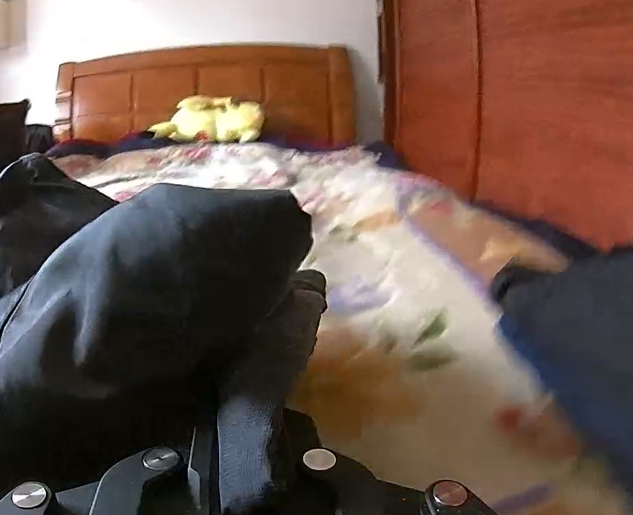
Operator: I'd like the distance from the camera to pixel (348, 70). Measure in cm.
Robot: 190.7 centimetres
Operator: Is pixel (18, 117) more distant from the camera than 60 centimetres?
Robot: yes
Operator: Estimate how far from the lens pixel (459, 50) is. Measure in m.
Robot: 1.062 metres
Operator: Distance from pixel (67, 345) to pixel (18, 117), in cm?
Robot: 167.1 centimetres
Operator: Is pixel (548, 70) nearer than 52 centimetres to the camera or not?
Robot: no
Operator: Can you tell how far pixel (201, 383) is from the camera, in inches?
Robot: 4.1 inches
